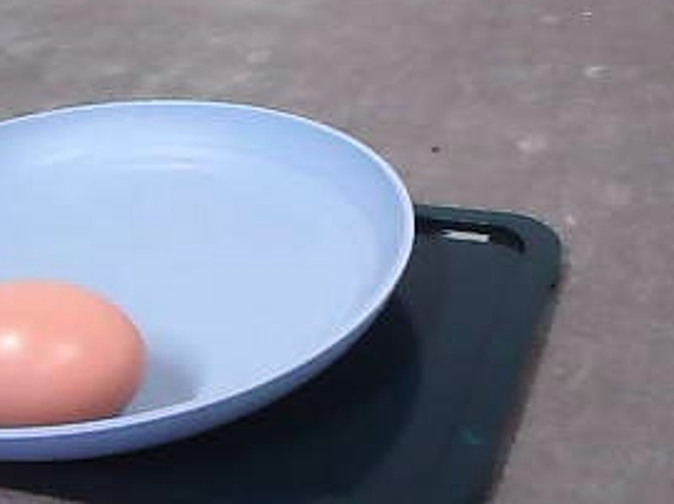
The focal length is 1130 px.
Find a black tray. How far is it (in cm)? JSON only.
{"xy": [390, 440], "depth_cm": 31.0}
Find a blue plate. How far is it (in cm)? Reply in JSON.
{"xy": [240, 228], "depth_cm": 39.8}
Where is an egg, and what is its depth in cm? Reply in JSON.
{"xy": [18, 353], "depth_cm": 28.6}
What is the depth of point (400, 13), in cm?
61.1
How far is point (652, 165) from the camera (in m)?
0.451
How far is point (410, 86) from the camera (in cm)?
52.8
